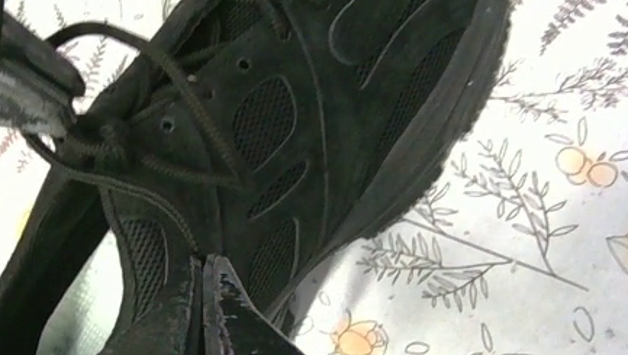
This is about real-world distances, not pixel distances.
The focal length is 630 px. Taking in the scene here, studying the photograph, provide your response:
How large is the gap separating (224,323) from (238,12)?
0.427ft

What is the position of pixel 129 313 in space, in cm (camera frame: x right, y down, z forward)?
(-5.6, 4.1, 18.2)

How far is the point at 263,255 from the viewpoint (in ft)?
0.653

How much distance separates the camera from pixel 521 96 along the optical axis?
0.241 metres

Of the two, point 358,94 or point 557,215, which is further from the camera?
point 557,215

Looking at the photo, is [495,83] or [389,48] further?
[495,83]

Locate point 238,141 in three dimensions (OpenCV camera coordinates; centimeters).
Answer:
(-2.3, -1.1, 18.8)

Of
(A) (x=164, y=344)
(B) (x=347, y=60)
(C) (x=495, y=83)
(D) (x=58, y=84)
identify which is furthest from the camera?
(C) (x=495, y=83)

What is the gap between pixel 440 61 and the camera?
0.711 ft

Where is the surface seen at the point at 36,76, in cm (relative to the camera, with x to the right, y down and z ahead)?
(-6.9, -2.5, 14.8)

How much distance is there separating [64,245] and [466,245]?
145 mm

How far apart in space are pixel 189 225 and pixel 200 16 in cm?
6.8

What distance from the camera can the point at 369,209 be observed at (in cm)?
22.5

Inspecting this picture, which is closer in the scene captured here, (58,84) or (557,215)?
(58,84)

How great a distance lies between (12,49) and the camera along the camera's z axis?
5.64 inches

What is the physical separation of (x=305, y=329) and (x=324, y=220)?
0.068 m

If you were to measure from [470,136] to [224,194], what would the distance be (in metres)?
0.104

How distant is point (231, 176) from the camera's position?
0.185 meters

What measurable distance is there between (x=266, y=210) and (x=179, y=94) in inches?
1.75

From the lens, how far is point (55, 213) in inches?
7.95

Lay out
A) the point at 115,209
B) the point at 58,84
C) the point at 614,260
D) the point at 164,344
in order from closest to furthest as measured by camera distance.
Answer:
the point at 164,344, the point at 58,84, the point at 115,209, the point at 614,260

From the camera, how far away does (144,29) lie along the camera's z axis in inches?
12.32

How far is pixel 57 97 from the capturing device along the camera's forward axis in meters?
0.151
